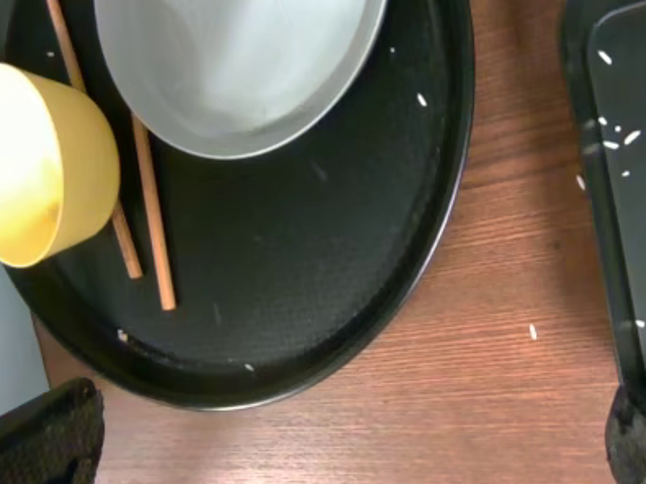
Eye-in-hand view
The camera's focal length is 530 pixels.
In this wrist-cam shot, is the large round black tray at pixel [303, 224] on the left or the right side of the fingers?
left
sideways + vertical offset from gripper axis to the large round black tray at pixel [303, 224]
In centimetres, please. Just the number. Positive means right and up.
[-2.8, -5.5]
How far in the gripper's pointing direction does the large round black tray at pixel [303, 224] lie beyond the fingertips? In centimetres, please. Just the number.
19.1
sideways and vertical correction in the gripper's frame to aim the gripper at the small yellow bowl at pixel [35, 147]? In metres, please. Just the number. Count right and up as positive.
[-0.219, -0.037]
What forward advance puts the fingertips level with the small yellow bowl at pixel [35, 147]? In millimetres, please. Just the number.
274
